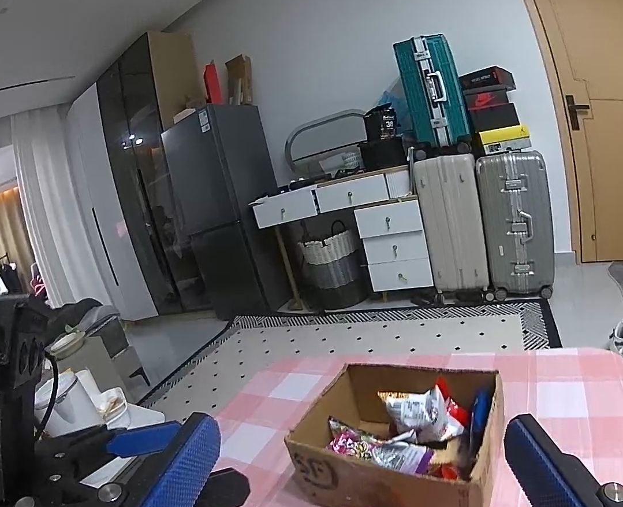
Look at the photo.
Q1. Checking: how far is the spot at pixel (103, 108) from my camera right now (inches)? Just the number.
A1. 120.2

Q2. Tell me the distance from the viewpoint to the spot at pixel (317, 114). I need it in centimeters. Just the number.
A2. 260.6

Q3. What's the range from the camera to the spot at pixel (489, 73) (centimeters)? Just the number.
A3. 174.5

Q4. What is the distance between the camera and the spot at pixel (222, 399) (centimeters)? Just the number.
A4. 174.3

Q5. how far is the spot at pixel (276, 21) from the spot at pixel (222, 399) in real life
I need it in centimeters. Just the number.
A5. 283.7

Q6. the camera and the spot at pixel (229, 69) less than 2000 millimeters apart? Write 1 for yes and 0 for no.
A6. 0

